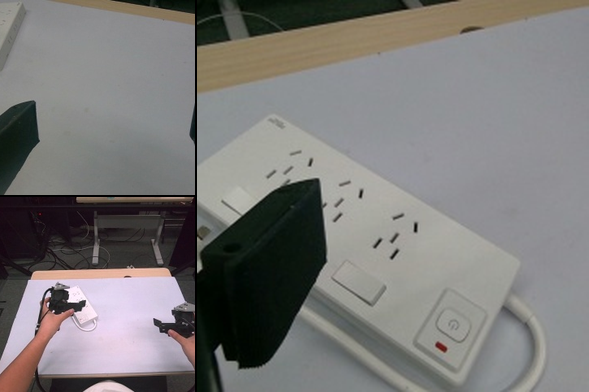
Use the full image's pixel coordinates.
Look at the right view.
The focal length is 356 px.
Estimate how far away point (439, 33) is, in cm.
42.5
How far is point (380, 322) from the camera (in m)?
0.192
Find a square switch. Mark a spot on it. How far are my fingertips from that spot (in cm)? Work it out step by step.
Where the fingertips would meet: at (470, 202), depth ≈ 11.2 cm
Square switch: at (453, 324), depth ≈ 19.5 cm
Forward = object depth − fingertip depth = 19.5 − 11.2 = 8.3 cm
Right of the fingertips ≈ -0.2 cm
Down from the fingertips ≈ 6.9 cm
Total distance = √(forward² + right² + down²) = √(8.3² + (-0.2)² + 6.9²) = 10.8 cm
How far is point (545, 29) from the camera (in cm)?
43.6
